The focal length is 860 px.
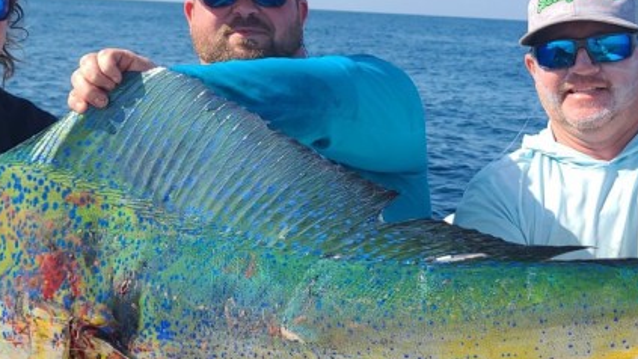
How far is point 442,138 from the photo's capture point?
1776 cm

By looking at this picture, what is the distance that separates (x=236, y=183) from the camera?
6.50ft

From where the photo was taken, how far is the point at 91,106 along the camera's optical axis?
1998 mm

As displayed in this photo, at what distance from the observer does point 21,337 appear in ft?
6.21

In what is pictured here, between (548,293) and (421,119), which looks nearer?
(548,293)

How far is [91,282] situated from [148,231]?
0.56 feet

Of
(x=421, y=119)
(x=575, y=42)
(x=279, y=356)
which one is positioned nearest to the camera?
(x=279, y=356)

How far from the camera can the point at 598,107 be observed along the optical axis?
2.70 m

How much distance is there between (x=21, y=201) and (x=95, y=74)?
341 millimetres

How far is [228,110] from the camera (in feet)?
6.57

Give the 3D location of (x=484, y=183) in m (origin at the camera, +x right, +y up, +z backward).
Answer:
(0.53, -0.01, -2.78)

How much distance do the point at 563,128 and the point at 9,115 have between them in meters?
1.77

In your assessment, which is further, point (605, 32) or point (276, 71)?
point (605, 32)

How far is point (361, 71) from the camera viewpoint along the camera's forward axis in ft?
6.95

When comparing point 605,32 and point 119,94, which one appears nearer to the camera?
point 119,94

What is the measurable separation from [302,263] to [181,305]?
11.2 inches

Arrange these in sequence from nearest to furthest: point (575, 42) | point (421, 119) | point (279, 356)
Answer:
point (279, 356) < point (421, 119) < point (575, 42)

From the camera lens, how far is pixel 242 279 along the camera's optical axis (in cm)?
189

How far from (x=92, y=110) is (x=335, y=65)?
0.59 meters

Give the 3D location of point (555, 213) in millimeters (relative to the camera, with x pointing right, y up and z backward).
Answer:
(719, -104, -2675)

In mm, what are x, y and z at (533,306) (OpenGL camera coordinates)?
(463, -277, -1899)

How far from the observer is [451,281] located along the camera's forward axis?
1901mm

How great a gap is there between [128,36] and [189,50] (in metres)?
15.8
